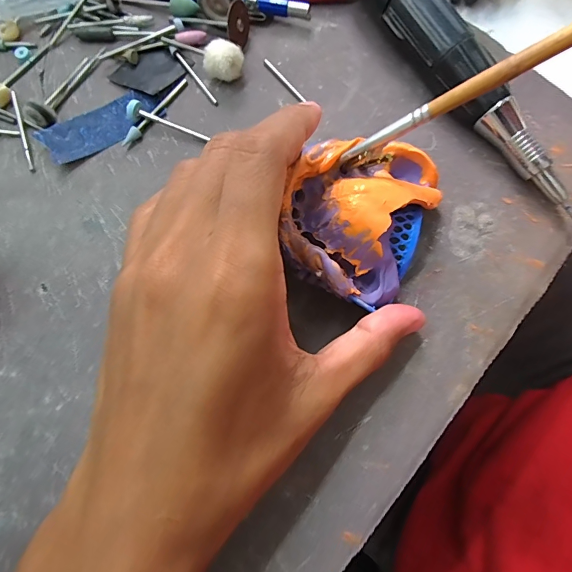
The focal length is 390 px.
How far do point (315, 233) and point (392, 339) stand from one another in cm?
5.3

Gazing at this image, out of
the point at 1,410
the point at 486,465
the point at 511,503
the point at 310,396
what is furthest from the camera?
the point at 486,465

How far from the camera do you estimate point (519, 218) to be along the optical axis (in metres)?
0.182

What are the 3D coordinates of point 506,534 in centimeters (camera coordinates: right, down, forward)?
(16.5, 18.6, 28.9)

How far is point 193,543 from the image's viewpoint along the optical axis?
0.115m

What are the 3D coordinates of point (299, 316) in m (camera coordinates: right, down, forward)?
(0.006, 0.014, 0.173)

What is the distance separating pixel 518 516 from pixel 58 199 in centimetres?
38.0

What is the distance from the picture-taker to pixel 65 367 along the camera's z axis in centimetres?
16.6

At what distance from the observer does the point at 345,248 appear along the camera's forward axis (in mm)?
157

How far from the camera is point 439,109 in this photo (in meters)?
0.139

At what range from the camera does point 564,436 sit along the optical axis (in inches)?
12.90

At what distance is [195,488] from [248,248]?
0.072m

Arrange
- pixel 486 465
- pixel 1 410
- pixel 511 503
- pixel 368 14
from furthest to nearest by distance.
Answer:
pixel 486 465
pixel 511 503
pixel 368 14
pixel 1 410

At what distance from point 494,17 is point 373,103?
0.088 meters

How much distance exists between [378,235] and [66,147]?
0.154 m

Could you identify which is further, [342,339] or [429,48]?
[429,48]

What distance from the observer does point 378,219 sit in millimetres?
151

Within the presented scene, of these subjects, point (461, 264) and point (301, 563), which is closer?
point (301, 563)

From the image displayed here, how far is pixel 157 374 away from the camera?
0.113m

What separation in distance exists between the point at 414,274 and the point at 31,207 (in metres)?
0.183

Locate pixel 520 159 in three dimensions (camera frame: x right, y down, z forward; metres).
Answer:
(0.108, -0.058, 0.178)

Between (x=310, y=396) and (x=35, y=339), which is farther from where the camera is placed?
(x=35, y=339)

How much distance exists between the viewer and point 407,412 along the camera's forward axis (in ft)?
0.528
